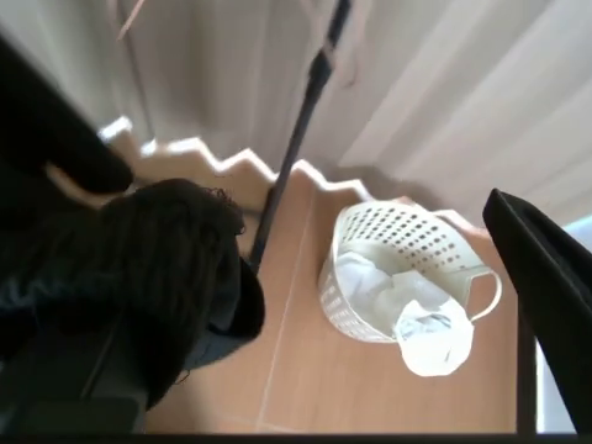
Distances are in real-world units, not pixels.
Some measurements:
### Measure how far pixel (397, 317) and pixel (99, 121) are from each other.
112.3 centimetres

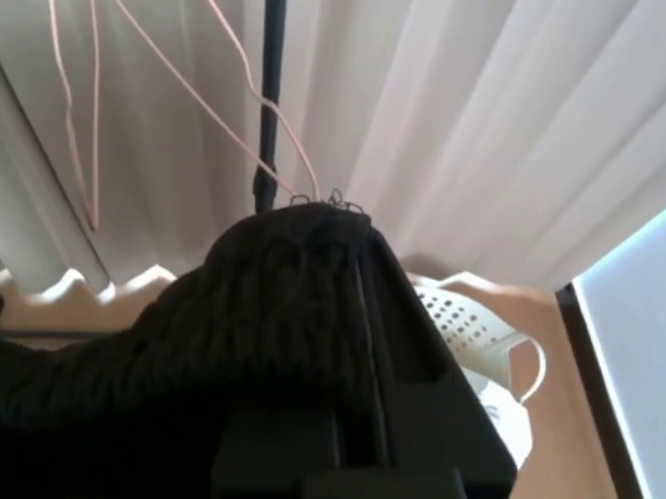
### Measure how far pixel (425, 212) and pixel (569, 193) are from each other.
33.1 centimetres

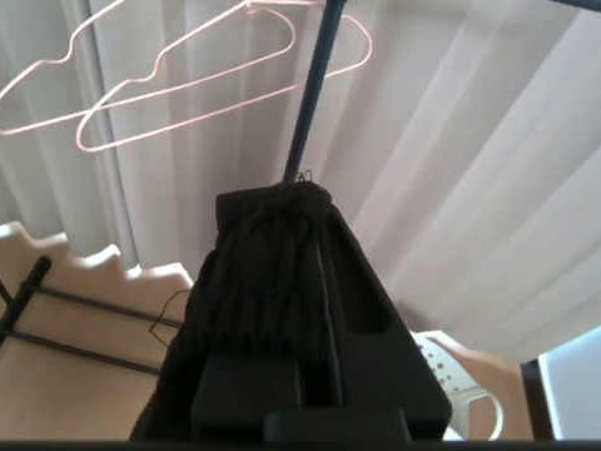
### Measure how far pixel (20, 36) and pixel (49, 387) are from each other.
95.7 centimetres

